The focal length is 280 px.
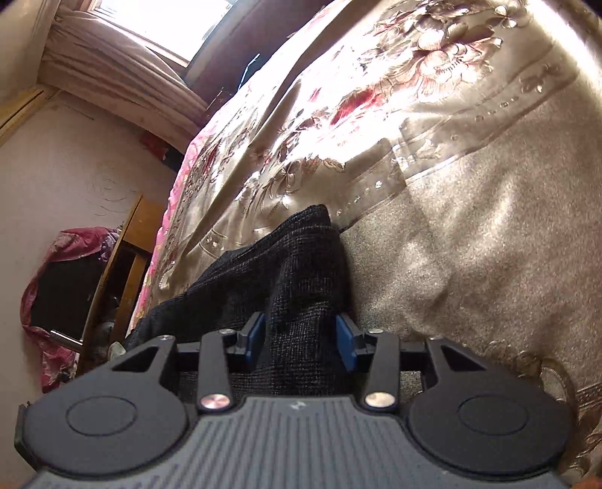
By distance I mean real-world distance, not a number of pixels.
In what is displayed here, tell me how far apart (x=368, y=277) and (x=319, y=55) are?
1.468ft

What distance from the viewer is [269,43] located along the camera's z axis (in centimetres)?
157.7

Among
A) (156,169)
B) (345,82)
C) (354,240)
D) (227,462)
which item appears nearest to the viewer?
(227,462)

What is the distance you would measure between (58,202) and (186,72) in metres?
1.447

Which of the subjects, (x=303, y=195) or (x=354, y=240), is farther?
(x=303, y=195)

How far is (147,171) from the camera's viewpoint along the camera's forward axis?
84.93 inches

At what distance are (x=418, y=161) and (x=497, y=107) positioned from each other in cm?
6.6

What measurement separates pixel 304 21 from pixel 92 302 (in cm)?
225.2

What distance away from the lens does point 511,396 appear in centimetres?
4.7

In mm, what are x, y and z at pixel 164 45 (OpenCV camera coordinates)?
(-1170, -1841, 1766)

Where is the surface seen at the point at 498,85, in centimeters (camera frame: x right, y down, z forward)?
(13.0, -10.8, 12.0)

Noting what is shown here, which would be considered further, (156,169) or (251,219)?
(156,169)

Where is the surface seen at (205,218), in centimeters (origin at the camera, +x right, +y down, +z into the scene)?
(-14.7, -5.5, 43.1)

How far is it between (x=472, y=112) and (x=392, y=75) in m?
0.117

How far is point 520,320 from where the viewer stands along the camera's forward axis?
0.083 meters

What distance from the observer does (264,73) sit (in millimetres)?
788

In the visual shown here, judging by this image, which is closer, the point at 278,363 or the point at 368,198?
the point at 278,363

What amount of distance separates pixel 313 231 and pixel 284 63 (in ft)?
2.177

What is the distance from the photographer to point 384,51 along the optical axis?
0.801 feet

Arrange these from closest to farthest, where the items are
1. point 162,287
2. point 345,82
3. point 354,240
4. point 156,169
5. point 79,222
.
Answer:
point 354,240 < point 345,82 < point 162,287 < point 79,222 < point 156,169

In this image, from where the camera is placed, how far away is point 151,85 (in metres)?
1.767

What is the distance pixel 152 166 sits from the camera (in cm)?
222.2

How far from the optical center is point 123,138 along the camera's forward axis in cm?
204.8
